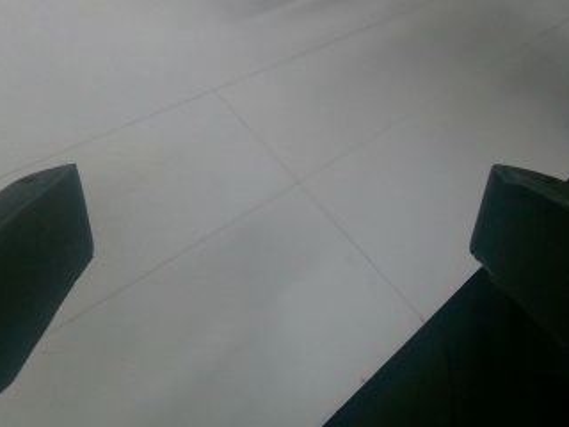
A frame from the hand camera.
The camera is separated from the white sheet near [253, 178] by 23.8 cm.
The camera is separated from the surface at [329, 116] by 28.0 cm.
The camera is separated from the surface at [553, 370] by 21.5 cm.
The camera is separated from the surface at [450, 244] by 24.7 cm.
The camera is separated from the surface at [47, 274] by 6.9 cm.
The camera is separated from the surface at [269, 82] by 28.5 cm.
